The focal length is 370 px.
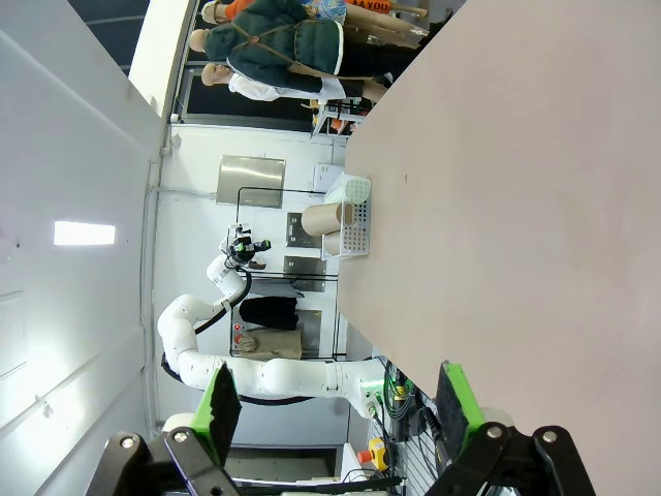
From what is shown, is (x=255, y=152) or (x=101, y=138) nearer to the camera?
(x=101, y=138)

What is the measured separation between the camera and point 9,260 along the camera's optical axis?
149.8 centimetres

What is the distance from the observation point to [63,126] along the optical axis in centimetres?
188.3

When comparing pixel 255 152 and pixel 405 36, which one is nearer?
pixel 405 36

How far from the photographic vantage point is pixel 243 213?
4.169 m

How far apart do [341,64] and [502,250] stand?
1.883 m

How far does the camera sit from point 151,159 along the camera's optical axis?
3561mm

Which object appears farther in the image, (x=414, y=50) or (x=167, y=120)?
(x=167, y=120)

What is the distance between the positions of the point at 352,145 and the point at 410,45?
4.904 ft

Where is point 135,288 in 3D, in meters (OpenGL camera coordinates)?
(-1.998, -0.275, -3.438)

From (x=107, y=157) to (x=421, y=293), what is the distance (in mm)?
2967

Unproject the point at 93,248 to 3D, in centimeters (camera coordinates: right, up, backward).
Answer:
(-188.1, 10.3, -253.0)

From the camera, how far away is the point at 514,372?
0.345 metres

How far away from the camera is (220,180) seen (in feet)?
13.481

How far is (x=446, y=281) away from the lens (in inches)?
20.19

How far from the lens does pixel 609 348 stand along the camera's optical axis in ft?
0.744

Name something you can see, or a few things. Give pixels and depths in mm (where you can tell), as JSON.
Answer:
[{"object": "basket", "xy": [354, 228], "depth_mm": 907}, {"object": "tan cup", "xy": [322, 218]}]

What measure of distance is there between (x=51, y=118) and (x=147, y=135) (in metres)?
1.694
